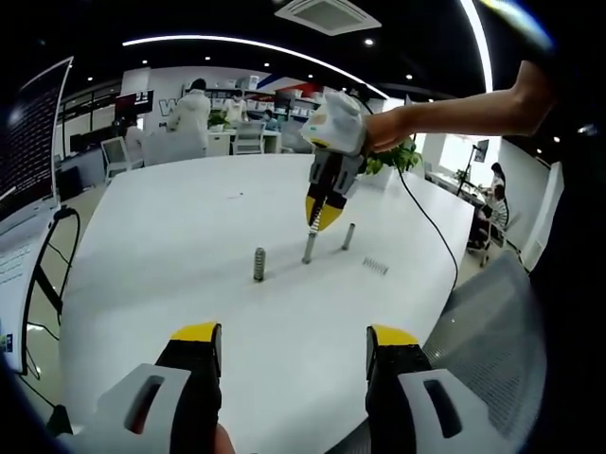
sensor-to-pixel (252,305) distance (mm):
264
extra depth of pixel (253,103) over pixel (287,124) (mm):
2052
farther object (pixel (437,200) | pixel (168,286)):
pixel (437,200)
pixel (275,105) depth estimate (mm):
3600
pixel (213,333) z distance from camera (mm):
88
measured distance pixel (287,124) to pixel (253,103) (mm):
3137
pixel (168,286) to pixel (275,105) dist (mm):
4415
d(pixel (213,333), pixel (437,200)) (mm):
1326
